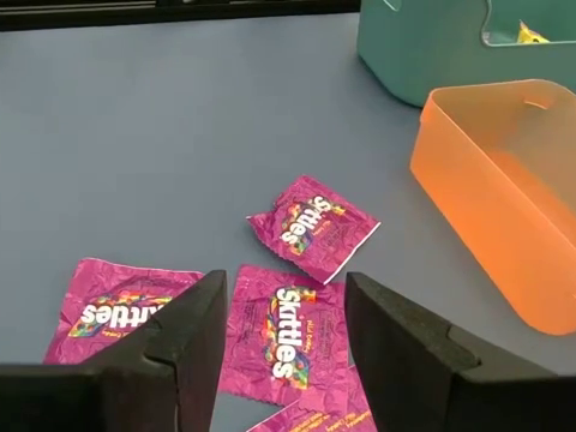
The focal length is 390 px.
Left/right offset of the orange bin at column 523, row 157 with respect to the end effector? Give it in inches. Right 9in
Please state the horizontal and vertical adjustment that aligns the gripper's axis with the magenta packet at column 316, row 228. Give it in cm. Right 3cm, down 5cm
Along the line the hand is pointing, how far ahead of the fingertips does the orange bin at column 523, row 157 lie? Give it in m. 0.24m
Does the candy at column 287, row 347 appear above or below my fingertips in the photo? Below
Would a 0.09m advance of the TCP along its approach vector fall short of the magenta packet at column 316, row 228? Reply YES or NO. YES
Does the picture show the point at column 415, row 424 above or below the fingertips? Below
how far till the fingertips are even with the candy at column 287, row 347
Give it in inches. 3in
